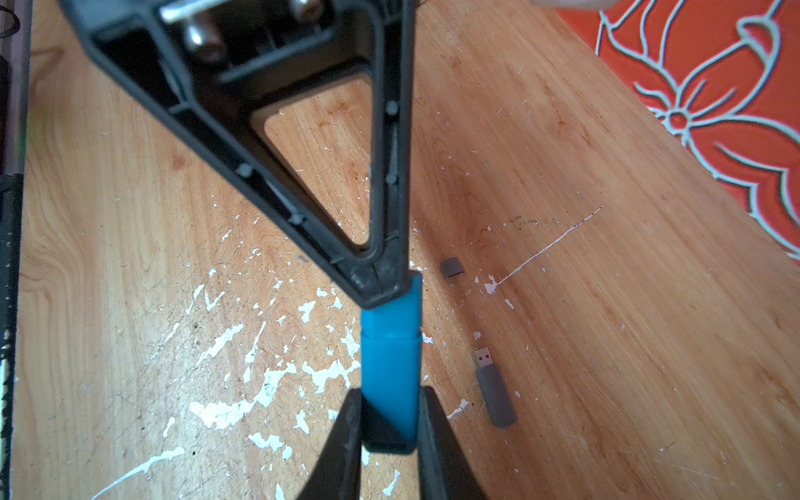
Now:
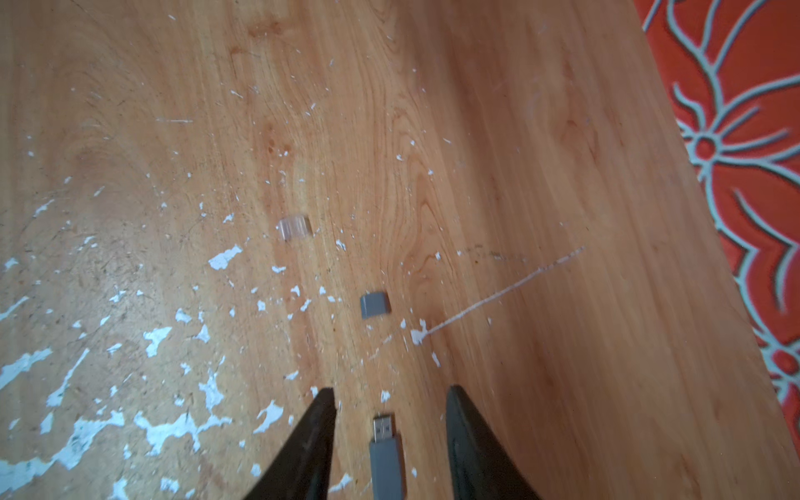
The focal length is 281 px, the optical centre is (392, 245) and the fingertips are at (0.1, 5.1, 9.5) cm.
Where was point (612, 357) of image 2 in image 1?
[658, 286]
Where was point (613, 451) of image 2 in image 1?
[689, 365]
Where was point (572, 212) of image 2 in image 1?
[584, 182]
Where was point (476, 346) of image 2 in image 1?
[539, 290]
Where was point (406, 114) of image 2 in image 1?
[440, 140]
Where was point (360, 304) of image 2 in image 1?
[441, 269]
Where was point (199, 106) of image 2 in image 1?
[307, 160]
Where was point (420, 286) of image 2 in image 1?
[482, 251]
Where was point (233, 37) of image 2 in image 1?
[319, 117]
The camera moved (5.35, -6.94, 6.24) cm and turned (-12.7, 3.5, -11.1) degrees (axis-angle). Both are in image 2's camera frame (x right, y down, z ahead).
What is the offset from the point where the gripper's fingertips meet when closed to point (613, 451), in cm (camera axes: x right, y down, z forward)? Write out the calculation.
Same point in image 1: (689, 365)
Lens distortion: small
Corrected for the turn = (689, 365) rotated by (12.7, -3.5, 11.1) degrees = (615, 338)
Shift in y = 338 - 451 = -113 px
Pixels from centre = 338 - 245 = 93 px
Depth = (focal length * move down - pixels from centre * move ahead) / shift = (281 * (-6.94) - 93 * 6.24) / (-113) = (-1950.14 - 580.32) / (-113) = -2530.46 / (-113) = 22.4 cm
Right of the camera ~ 17.7 cm
Down from the camera ~ 15.4 cm
From the fingertips = (right, down, depth) - fingertips = (17.7, 15.4, 22.4) - (0.1, 5.1, 9.5) = (17.6, 10.3, 12.9) cm
Between the fingers? no
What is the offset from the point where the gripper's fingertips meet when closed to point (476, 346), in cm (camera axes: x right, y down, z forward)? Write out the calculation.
Same point in image 1: (539, 290)
Lens distortion: small
Corrected for the turn = (539, 290) rotated by (12.7, -3.5, 11.1) degrees = (510, 252)
Shift in y = 252 - 346 = -94 px
Pixels from centre = 252 - 245 = 7 px
Depth = (focal length * move down - pixels from centre * move ahead) / shift = (281 * (-6.94) - 7 * 6.24) / (-94) = (-1950.14 - 43.68) / (-94) = -1993.82 / (-94) = 21.2 cm
Right of the camera ~ 6.3 cm
Down from the camera ~ 7.2 cm
From the fingertips = (right, down, depth) - fingertips = (6.3, 7.2, 21.2) - (0.1, 5.1, 9.5) = (6.2, 2.1, 11.7) cm
Between the fingers? no
